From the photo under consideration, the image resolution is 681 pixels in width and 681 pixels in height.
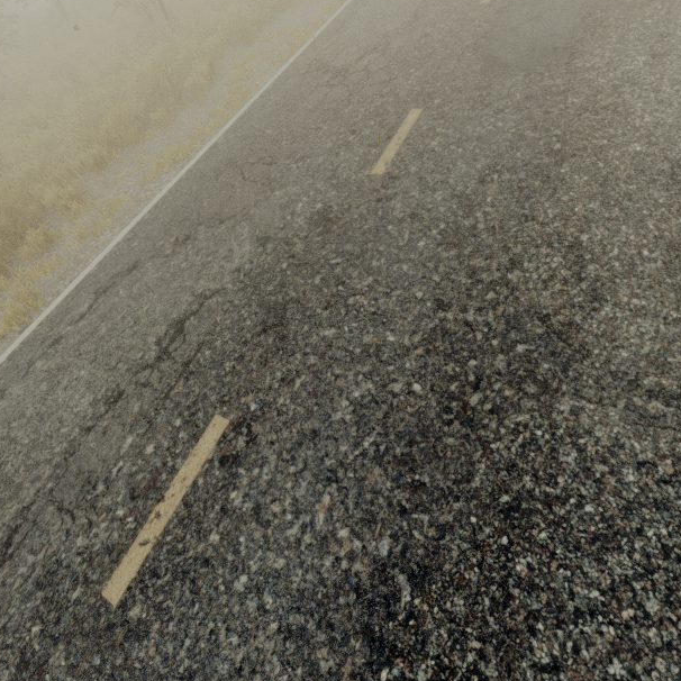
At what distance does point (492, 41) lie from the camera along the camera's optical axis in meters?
5.75

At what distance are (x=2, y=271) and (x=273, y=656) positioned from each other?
24.0ft

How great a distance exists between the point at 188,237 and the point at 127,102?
583cm

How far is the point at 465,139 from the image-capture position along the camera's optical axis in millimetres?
4556

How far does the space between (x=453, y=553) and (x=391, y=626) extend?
57 cm

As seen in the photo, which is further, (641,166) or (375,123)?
(375,123)

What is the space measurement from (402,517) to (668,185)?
404 cm

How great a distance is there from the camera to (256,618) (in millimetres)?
2366

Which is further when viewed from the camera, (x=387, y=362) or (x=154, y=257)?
(x=154, y=257)

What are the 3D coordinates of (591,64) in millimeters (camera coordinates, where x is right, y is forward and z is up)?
(3375, 4815, 3705)

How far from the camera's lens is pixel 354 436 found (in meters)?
2.86

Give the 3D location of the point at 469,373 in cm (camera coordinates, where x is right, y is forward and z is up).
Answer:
(105, 292, -27)

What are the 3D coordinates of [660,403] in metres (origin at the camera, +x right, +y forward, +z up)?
(2.27, 2.52, -0.45)

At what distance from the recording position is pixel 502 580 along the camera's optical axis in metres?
2.19

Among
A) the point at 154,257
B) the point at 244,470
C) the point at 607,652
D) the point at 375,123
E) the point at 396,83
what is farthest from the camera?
the point at 396,83

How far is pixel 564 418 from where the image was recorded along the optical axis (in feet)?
8.51

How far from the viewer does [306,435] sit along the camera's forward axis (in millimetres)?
2962

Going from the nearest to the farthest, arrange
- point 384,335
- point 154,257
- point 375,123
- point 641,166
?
point 384,335 → point 641,166 → point 154,257 → point 375,123

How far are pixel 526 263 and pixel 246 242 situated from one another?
320 cm

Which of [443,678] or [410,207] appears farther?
[410,207]

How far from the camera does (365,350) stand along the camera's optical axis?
10.7 ft

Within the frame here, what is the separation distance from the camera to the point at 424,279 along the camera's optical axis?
3533mm

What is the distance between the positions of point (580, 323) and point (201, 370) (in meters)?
3.46
